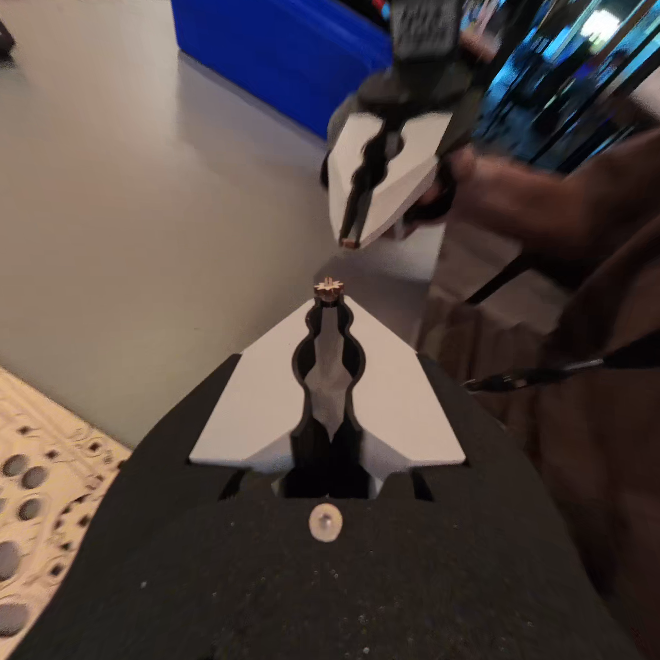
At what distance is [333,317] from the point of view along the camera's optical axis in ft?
0.797

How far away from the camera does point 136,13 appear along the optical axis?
0.410 meters

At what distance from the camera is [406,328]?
0.878 ft

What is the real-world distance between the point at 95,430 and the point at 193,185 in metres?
0.228

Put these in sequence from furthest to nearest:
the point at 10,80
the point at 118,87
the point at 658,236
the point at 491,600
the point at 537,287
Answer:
the point at 537,287
the point at 118,87
the point at 10,80
the point at 658,236
the point at 491,600

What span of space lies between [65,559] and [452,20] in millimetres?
347

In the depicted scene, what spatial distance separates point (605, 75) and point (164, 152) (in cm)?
509.0

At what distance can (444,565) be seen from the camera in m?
0.045

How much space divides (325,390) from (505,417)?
7.09 inches

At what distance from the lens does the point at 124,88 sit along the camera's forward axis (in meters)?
0.305

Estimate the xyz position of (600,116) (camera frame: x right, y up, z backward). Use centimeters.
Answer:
(252.1, 199.1, -258.5)

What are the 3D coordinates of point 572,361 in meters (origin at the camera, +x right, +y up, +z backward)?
(0.258, -0.033, -0.294)

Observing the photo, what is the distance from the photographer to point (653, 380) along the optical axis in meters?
0.189

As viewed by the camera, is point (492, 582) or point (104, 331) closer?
point (492, 582)

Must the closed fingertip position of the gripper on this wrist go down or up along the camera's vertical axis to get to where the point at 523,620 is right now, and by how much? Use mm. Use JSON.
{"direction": "down", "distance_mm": 56}

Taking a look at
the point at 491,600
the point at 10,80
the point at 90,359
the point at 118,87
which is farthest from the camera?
the point at 118,87

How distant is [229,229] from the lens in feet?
0.830

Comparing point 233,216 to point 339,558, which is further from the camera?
point 233,216

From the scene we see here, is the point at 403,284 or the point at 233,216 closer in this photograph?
the point at 233,216

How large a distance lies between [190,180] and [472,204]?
277 mm

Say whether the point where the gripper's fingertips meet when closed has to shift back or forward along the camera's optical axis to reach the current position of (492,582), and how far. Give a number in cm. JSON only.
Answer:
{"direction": "back", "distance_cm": 11.0}

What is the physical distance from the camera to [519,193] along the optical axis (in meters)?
0.279

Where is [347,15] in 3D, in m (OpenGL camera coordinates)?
(0.027, 0.497, -0.437)

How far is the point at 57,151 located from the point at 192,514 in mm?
323

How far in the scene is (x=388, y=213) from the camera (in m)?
0.146

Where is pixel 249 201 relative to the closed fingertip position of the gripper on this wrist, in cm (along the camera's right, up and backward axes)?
(-8.3, 11.7, -13.1)

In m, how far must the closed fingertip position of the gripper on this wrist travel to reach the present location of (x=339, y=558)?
0.119
